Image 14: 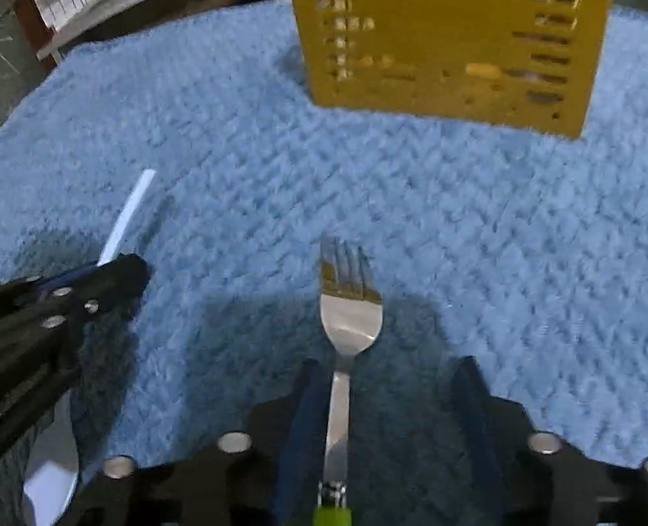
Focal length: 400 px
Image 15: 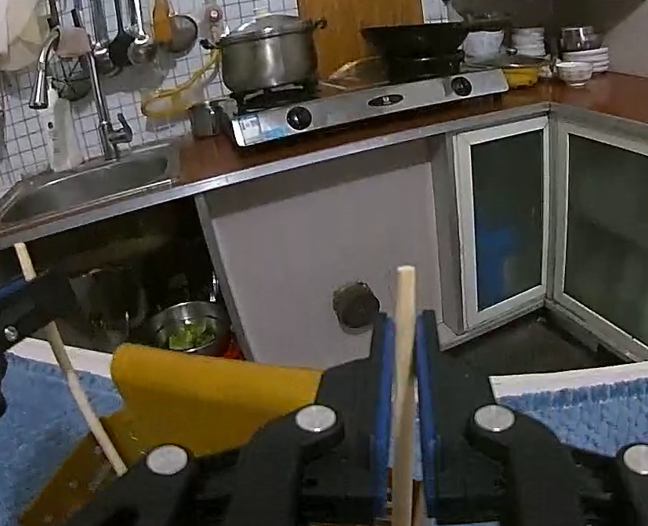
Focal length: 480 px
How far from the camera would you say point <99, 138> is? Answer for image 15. From where the picture was taken, point <99, 138> is about 134.2 cm away.
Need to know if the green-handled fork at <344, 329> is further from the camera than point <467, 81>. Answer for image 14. no
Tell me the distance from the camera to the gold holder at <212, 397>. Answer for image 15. In camera coordinates, the gold holder at <212, 397> has a depth of 16.9 cm.
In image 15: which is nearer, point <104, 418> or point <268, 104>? Of the two, point <104, 418> and point <268, 104>, the one nearest the camera is point <104, 418>.
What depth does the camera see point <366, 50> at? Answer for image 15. From the lens, point <366, 50> is about 144.7 cm away.
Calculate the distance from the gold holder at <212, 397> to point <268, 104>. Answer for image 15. Point <268, 104> lies at a distance from the gold holder at <212, 397> of about 98.1 cm.
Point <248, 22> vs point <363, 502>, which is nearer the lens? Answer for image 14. Checking point <248, 22> against point <363, 502>, the one with less depth is point <363, 502>.
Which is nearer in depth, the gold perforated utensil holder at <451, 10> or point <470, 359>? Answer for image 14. From the camera's viewpoint, the closer of the gold perforated utensil holder at <451, 10> and point <470, 359> is point <470, 359>.
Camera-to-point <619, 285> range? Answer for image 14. The camera depth at point <619, 285> is 11.7 cm.
